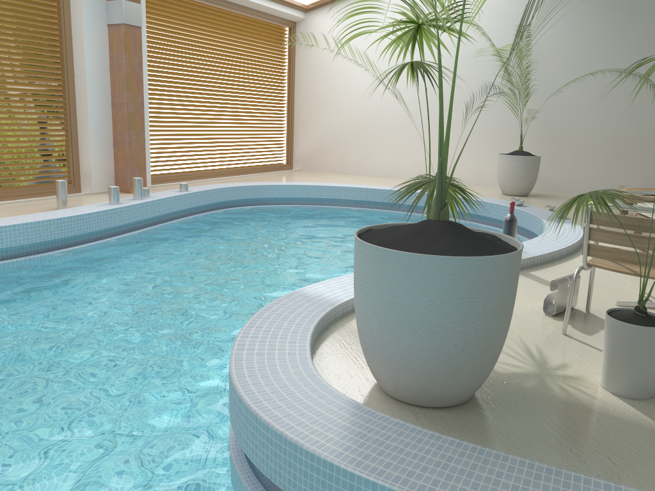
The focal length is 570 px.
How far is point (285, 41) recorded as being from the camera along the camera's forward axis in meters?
11.8

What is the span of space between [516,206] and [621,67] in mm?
3641

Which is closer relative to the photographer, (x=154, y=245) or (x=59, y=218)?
(x=59, y=218)

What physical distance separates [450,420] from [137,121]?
22.1ft

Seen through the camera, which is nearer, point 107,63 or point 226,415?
point 226,415

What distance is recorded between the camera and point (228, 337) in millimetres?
3536

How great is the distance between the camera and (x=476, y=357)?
209cm

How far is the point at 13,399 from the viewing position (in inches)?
106

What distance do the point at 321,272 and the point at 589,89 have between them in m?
6.62

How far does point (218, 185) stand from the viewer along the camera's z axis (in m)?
8.42

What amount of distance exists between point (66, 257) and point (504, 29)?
801 cm

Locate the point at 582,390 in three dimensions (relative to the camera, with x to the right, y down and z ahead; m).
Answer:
(1.09, 0.62, 2.42)

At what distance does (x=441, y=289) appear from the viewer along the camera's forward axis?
1979 millimetres

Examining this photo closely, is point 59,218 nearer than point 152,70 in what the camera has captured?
Yes

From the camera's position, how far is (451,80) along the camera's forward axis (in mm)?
10307

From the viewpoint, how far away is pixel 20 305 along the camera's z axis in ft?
13.0

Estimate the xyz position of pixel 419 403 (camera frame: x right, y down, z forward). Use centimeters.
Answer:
(36, 62, 221)

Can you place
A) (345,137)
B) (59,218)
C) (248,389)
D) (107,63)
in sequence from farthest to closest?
(345,137)
(107,63)
(59,218)
(248,389)

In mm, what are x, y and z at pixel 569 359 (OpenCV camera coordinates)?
(1169, 551, 2739)

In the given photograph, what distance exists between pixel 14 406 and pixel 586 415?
2490 mm

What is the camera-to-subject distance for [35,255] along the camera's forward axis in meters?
5.30

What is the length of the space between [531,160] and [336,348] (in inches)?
277

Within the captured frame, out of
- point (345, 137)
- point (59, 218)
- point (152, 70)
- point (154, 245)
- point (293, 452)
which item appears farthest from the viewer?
point (345, 137)
